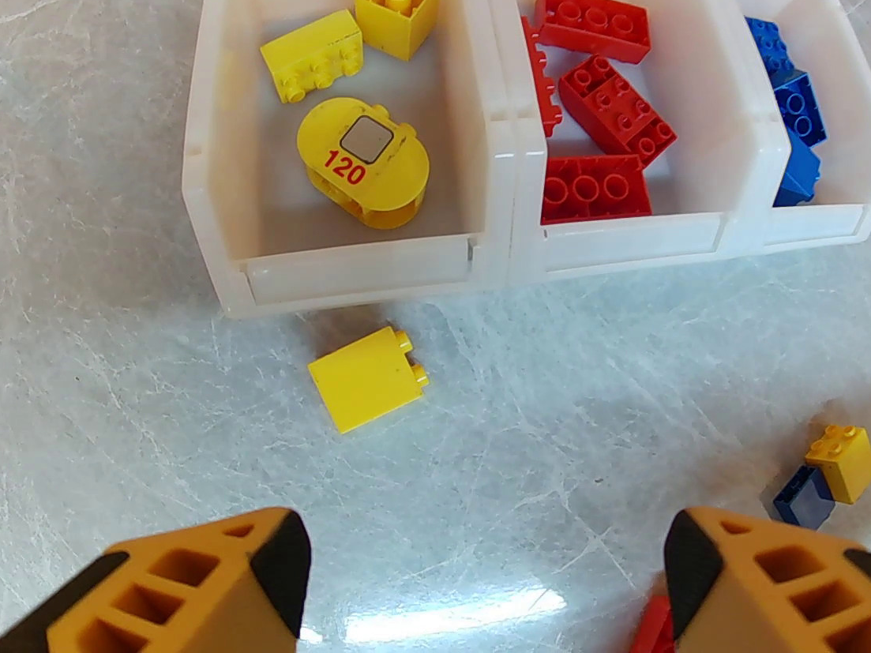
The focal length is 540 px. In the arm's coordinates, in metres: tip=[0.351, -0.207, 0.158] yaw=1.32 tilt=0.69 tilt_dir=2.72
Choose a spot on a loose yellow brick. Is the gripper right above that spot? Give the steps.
Loose yellow brick: at (369, 380)
Where the gripper would land: (403, 433)
Offset right in the picture ≈ -0.016 m
Offset up in the picture ≈ 0.025 m
Picture right, in the arm's axes = (cos(yaw), sin(yaw)) = (cos(1.32), sin(1.32)) = (0.248, 0.969)
Picture up, in the arm's axes = (-sin(yaw), cos(yaw)) = (-0.969, 0.248)
Move = offset right · picture right + offset up · picture up = -0.016 · (0.248, 0.969) + 0.025 · (-0.969, 0.248) = (-0.028, -0.009) m
Goal = tip + move = (0.351, -0.207) + (-0.028, -0.009) = (0.323, -0.216) m
Distance to move = √((-0.028)² + (-0.009)²) = 0.029 m
Lined up (within 0.02 m)? 0.029 ≥ 0.02, so no
